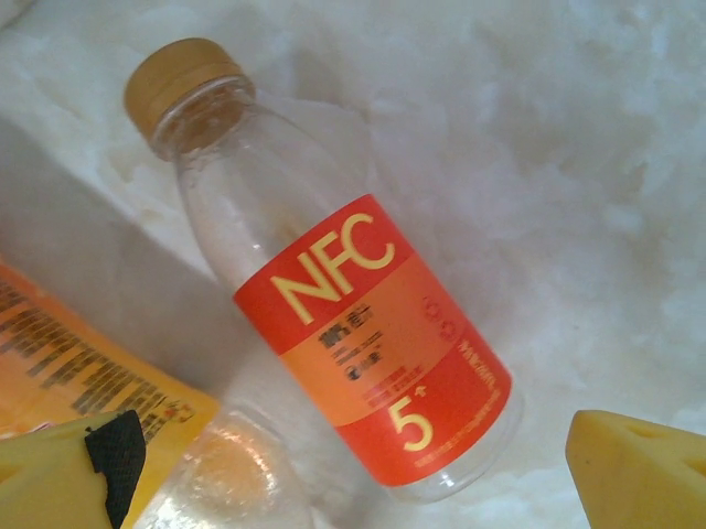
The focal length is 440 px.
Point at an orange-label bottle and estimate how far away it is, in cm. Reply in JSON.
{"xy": [351, 309], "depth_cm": 11.9}
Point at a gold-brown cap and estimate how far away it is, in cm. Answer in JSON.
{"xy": [184, 65], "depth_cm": 13.0}
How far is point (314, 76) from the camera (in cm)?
17.3
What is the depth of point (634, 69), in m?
0.186
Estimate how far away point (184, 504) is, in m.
0.176
